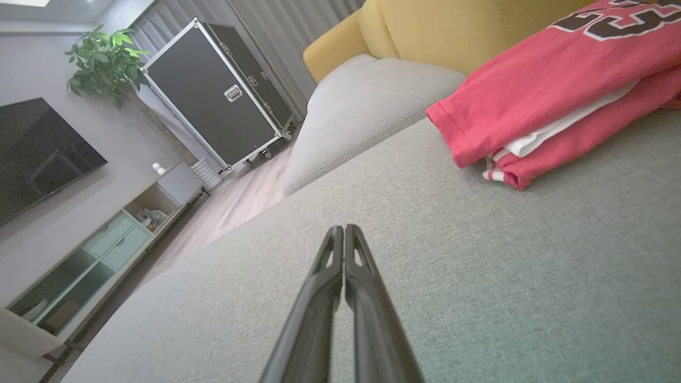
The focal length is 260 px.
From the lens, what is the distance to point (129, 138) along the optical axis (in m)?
2.776

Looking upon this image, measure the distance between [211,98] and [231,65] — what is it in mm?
357

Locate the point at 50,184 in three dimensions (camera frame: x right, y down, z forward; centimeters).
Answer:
(-220.4, -21.5, 188.9)

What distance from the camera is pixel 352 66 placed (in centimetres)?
185.0

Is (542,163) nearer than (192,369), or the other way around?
(542,163)

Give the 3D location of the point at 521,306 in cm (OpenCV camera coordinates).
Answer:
(10.2, 5.3, 14.5)

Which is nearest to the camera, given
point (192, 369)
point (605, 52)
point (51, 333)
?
point (605, 52)

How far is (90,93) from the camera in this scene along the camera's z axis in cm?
257.8

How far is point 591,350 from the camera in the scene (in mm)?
118

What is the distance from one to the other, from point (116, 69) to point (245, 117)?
141.7 cm

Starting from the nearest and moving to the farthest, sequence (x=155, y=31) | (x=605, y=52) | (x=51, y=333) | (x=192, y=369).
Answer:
(x=605, y=52)
(x=192, y=369)
(x=51, y=333)
(x=155, y=31)

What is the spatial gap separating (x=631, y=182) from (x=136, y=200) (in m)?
3.215

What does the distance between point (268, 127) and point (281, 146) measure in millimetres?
352

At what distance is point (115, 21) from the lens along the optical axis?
2.945 meters

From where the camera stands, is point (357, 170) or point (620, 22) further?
point (357, 170)

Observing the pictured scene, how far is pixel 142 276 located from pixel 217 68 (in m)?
1.854

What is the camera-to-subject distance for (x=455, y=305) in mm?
164

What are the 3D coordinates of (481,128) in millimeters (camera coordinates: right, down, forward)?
(132, -79, 243)

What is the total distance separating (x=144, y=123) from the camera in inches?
120.49

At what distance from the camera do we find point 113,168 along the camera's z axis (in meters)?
2.478

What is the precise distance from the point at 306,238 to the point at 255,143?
2.599 meters

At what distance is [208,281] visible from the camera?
368 mm

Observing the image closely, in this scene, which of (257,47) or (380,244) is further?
(257,47)
